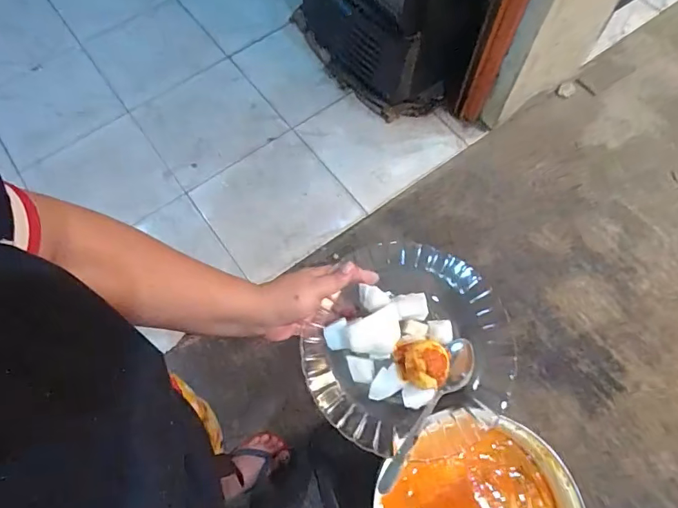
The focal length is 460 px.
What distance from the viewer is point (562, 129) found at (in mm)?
1593

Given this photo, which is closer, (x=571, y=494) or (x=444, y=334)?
(x=444, y=334)

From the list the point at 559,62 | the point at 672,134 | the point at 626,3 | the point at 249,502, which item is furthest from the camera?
the point at 626,3

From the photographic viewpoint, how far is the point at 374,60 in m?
1.504

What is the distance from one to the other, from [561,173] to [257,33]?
124.7 centimetres

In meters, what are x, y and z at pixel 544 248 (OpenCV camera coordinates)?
(0.597, -0.016, 1.395)

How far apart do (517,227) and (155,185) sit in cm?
114.4

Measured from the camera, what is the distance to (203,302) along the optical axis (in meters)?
0.414

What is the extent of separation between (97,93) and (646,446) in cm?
208.1

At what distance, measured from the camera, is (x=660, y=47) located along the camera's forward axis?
5.839ft

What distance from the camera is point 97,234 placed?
1.205 feet

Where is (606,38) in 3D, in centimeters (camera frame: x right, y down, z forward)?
(96.1, -78.2, 173.8)

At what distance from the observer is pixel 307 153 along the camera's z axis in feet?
4.998

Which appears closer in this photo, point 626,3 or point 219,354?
point 219,354

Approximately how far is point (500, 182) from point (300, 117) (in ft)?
2.353

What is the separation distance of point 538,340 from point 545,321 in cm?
5.8

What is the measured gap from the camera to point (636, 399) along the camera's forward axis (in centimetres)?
125.5

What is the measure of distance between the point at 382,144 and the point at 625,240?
77.8 centimetres

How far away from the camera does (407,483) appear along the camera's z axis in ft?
1.969

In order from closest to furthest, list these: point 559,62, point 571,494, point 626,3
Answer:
point 571,494, point 559,62, point 626,3

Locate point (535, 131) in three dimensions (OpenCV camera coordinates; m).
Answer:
(0.650, -0.409, 1.590)

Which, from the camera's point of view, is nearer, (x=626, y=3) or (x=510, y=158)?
(x=510, y=158)

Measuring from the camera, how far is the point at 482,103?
1.507 meters
